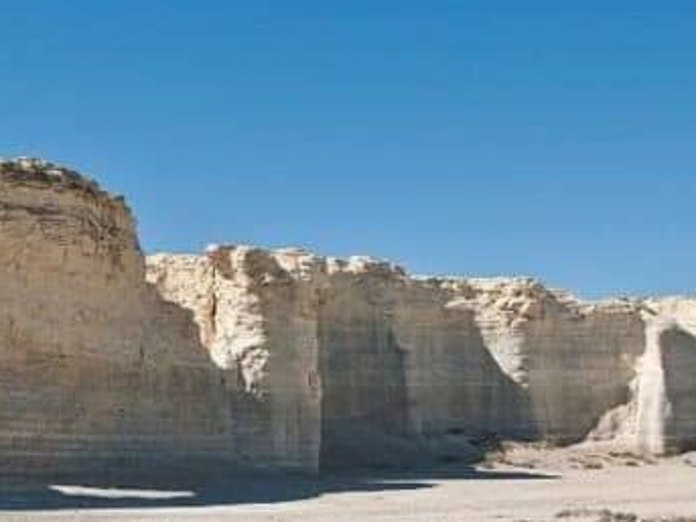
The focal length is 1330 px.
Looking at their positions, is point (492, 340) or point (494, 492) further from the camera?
point (492, 340)

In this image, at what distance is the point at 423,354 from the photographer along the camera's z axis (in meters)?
58.7

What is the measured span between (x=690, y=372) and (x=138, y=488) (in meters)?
32.1

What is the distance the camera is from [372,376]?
184ft

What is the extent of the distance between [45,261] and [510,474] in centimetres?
2105

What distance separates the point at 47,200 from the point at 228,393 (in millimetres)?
10558

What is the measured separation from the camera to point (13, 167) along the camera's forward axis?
112 feet

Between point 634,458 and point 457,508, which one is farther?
point 634,458

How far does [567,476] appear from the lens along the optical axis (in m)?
47.6

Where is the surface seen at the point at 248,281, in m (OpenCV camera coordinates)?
(-3.43, 0.70, 45.58)

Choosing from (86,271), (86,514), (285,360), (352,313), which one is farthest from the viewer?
(352,313)

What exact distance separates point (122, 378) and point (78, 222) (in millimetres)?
4623

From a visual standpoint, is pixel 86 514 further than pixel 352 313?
No

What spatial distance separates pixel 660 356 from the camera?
59302 millimetres

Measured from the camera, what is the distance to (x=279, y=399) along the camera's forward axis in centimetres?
4439

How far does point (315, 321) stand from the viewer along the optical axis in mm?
47115

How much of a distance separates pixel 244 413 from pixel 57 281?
10517mm

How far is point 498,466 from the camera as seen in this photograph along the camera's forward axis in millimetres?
52599

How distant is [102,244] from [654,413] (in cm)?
2991

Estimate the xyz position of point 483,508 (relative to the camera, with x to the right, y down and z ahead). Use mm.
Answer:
(2955, 5492, 29984)

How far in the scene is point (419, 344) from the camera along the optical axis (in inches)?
2306

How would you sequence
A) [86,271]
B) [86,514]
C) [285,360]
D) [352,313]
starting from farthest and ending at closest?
[352,313] > [285,360] > [86,271] > [86,514]

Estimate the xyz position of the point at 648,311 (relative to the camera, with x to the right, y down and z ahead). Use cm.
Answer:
(1384, 243, 6490)
